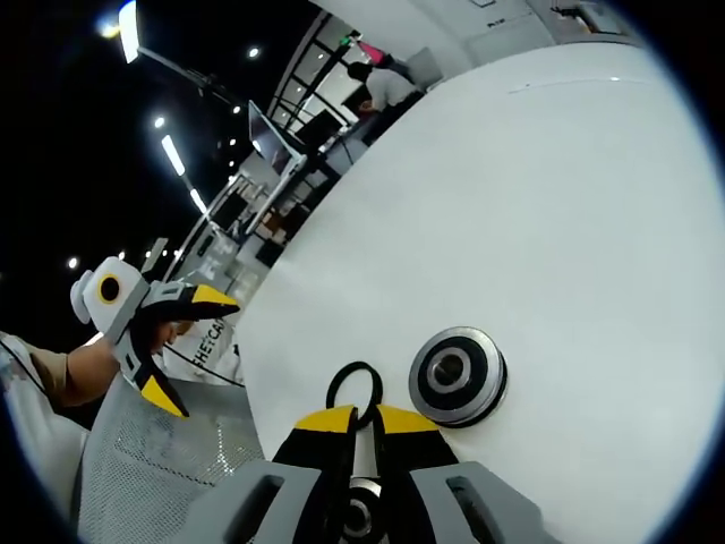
depth to pixel (360, 272): 22.7 centimeters
depth to pixel (355, 86): 254.5 centimeters
depth to pixel (395, 193): 28.0 centimeters
pixel (432, 194) observed depth: 21.8 centimeters
pixel (228, 282) depth: 398.5 centimeters
farther from camera (pixel (479, 179) vs pixel (508, 370)): pixel (479, 179)
pixel (228, 282) / pixel (508, 370) distance: 470.4 centimeters
